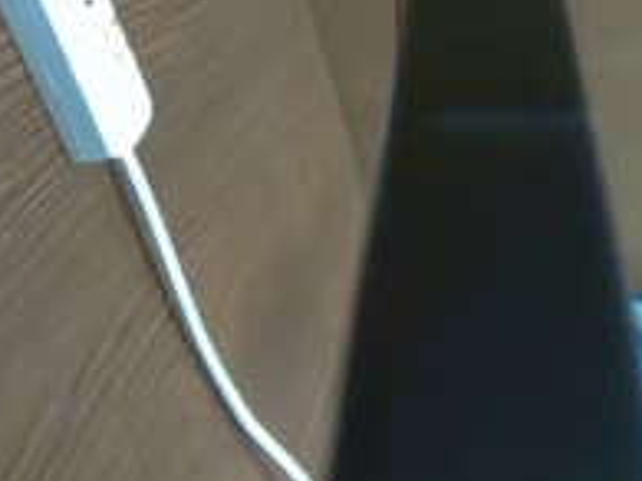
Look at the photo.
**Question:** Give me the range from the camera to the spot at (353, 235). In cm, please.
**Answer:** approx. 95.1cm

**Question:** Estimate depth: the spot at (571, 1). In cm, please.
**Answer:** approx. 87.4cm

**Question:** how far away is the spot at (311, 377) from the camera in this shot
In cm, please.
**Answer:** approx. 82.5cm

